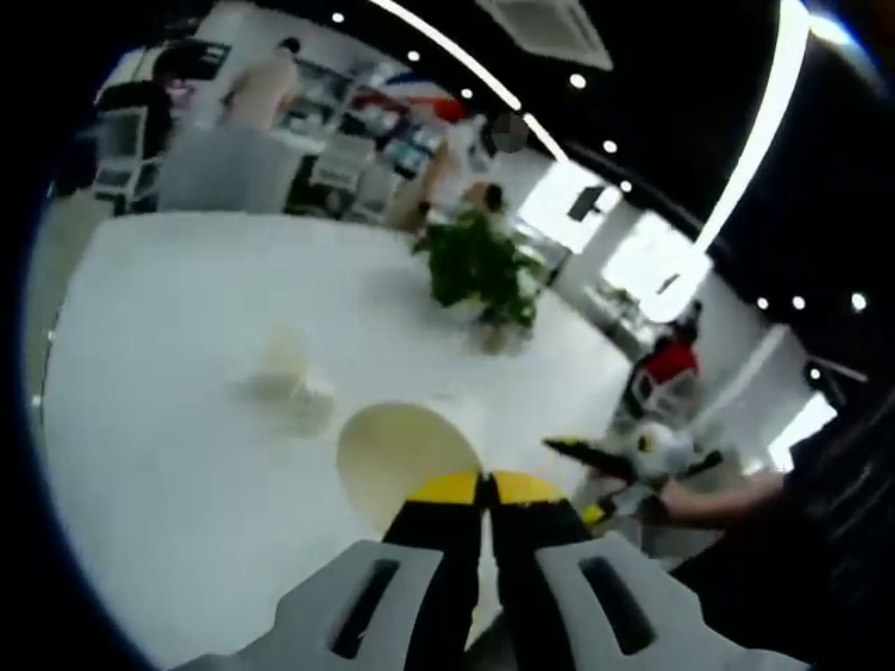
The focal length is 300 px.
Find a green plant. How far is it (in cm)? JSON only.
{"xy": [477, 262], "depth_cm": 71.5}
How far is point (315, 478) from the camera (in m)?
0.33
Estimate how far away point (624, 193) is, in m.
4.66
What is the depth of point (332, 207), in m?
2.51
